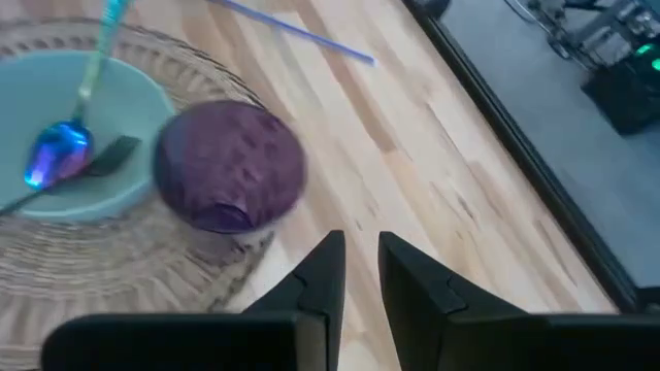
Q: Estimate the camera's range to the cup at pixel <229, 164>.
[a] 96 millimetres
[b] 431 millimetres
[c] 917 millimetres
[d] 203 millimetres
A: d
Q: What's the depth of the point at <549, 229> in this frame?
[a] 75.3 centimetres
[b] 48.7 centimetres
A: b
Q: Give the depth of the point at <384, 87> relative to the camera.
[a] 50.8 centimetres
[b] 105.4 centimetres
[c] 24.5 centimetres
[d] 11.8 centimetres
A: a
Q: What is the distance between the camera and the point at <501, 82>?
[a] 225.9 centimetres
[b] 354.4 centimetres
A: a
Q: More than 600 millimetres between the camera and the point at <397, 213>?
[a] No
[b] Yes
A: a
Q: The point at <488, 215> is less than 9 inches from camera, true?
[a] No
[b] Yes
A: a
